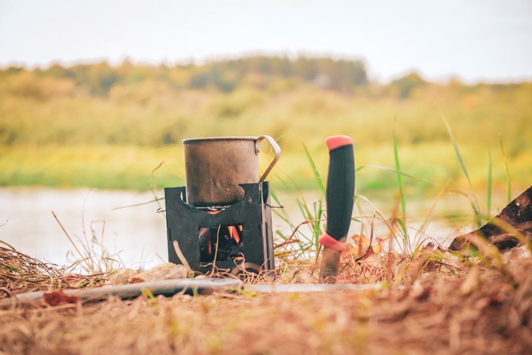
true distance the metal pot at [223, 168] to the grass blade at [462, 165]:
328 mm
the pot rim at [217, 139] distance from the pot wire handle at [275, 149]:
62 mm
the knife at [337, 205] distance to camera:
540 mm
